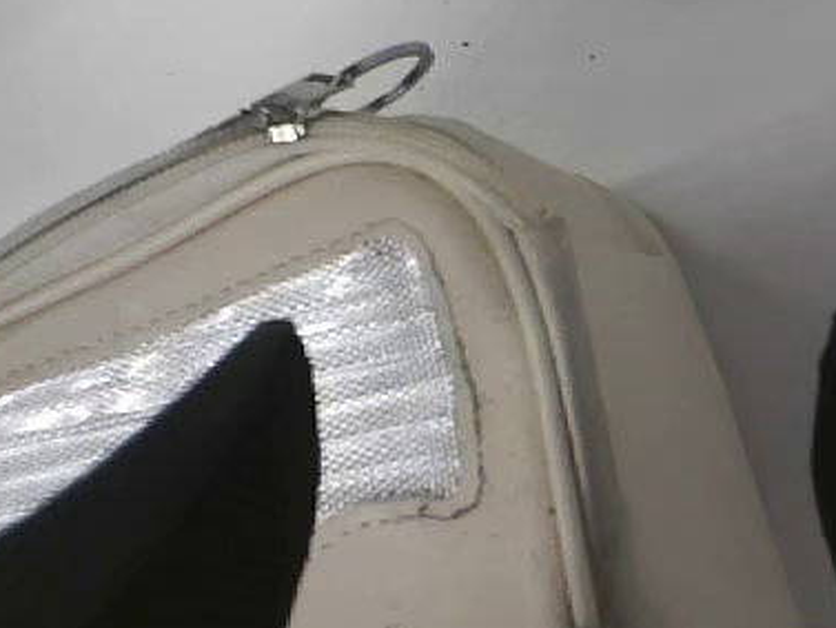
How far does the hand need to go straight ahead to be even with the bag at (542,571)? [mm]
33 mm
